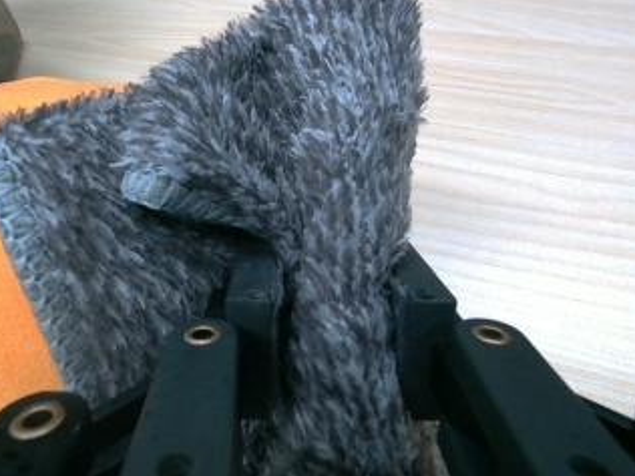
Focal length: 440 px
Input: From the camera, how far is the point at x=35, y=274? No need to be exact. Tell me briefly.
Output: It's roughly 0.08 meters from the lens.
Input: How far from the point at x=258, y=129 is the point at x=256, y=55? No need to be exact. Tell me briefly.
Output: My estimate is 0.02 meters.
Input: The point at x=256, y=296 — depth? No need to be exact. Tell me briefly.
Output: Roughly 0.07 meters from the viewpoint.
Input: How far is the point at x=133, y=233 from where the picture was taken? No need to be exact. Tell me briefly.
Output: Maybe 0.09 meters.
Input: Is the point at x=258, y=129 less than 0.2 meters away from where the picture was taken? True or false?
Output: True
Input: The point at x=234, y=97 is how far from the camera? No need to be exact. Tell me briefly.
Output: About 0.09 meters from the camera.
